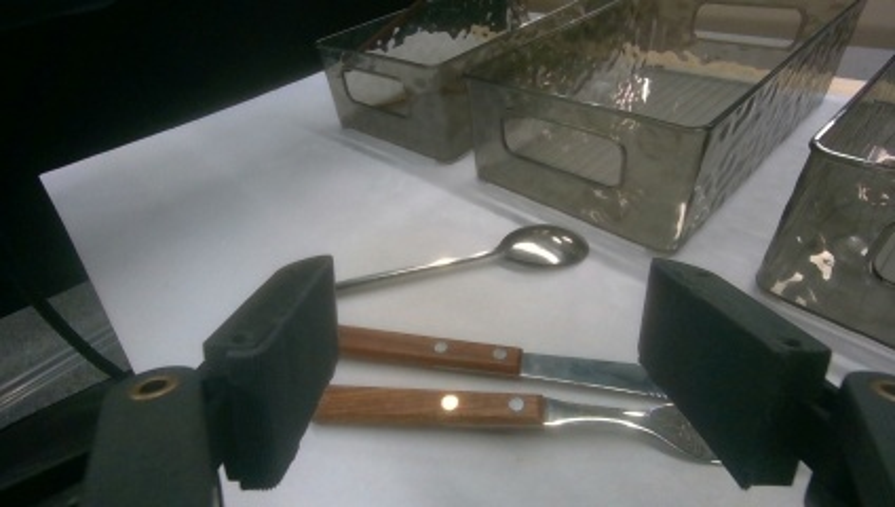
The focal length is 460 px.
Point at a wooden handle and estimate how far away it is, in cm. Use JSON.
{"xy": [353, 406], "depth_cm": 19.3}
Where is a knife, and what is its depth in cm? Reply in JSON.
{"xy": [364, 343], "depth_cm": 22.0}
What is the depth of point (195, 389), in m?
0.062
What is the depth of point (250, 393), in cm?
6.6
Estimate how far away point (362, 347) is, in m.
0.218
